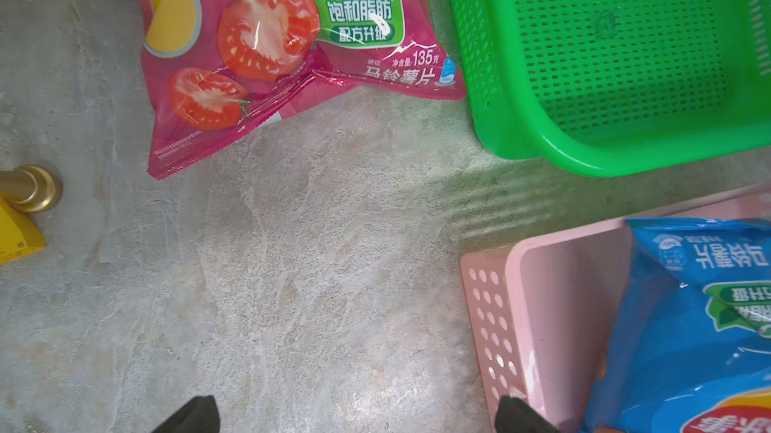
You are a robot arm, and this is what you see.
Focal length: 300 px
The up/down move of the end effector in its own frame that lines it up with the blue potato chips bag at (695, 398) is 7.4 cm down.
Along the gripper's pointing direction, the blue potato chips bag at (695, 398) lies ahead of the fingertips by 5.6 cm.
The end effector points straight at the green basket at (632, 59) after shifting 26.9 cm to the right and 9.8 cm up.
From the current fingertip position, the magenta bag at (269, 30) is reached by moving 4.6 cm to the left, 10.5 cm up and 11.8 cm forward.
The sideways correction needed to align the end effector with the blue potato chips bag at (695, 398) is 20.0 cm to the right.
